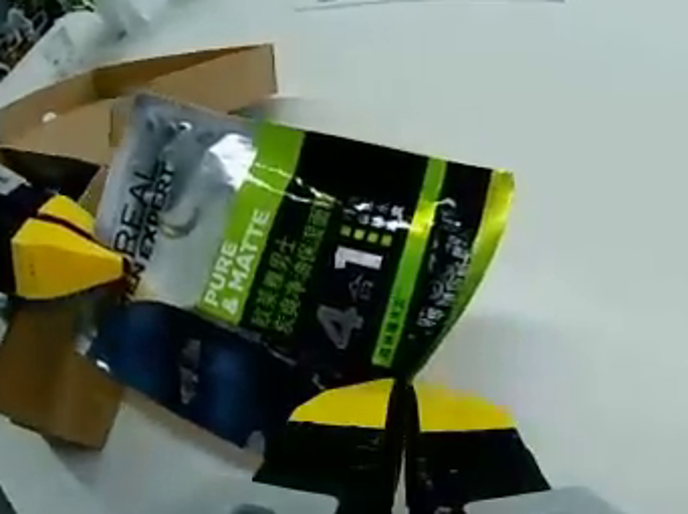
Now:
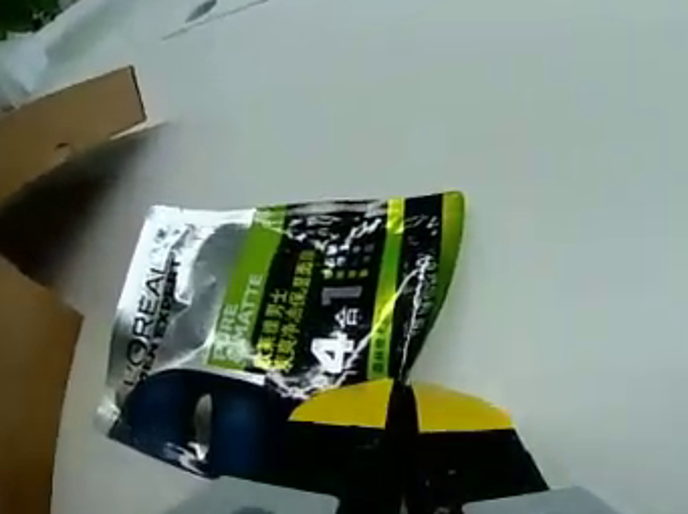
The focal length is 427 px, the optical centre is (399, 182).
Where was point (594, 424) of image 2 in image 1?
[579, 426]
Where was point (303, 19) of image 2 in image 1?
[431, 31]
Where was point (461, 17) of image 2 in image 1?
[569, 69]
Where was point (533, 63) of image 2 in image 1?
[618, 130]
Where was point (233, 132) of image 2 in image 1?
[356, 124]
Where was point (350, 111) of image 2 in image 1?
[460, 135]
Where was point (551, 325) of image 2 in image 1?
[572, 346]
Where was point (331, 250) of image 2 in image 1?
moved
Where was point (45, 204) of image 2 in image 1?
hidden
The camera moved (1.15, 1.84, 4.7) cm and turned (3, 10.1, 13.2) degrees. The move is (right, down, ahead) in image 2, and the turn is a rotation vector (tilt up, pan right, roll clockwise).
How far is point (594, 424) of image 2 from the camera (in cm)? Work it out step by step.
In image 1: (579, 426)
Lens distortion: too large to triangulate
Estimated depth ≈ 10.4 cm
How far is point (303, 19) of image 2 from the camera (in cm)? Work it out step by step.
In image 1: (431, 31)
Lens distortion: too large to triangulate
Estimated depth ≈ 30.5 cm
